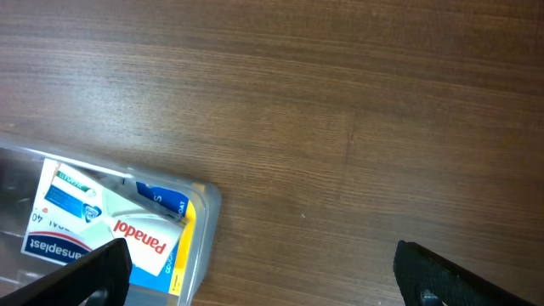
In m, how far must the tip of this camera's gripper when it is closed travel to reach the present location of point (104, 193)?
0.198

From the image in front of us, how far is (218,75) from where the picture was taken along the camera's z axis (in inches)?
11.67

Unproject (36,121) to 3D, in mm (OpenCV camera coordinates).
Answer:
(-267, -35, 312)

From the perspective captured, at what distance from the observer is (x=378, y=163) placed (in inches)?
11.14

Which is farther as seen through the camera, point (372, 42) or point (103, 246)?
point (372, 42)

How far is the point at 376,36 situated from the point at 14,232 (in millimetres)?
457

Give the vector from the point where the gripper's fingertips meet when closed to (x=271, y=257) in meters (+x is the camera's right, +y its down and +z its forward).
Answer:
(0.002, 0.076, 0.195)

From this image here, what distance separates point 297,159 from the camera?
0.949ft

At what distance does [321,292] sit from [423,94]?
0.230 m

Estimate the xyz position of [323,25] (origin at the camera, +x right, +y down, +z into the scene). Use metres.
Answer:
(0.057, -0.134, 0.289)

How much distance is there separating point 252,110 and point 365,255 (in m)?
0.191

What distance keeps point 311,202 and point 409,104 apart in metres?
0.143

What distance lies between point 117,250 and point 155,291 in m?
0.244

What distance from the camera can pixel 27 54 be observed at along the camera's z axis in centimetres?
31.4

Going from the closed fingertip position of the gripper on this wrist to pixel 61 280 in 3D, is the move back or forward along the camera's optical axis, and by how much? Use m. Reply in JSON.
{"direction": "back", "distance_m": 0.031}

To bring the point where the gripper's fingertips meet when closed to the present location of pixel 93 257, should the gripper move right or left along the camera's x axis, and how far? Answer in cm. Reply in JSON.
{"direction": "left", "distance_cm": 4.8}

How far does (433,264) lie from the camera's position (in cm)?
7.5

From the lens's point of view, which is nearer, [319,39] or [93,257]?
[93,257]

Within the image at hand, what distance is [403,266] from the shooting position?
0.091 meters

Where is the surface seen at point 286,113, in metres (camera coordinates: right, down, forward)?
(0.018, -0.041, 0.290)

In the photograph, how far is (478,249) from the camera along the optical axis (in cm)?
27.5

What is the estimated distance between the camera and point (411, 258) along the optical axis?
85 mm

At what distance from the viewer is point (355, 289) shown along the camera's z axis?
283mm

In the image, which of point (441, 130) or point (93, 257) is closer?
point (93, 257)

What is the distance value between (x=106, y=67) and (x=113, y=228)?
0.597 feet
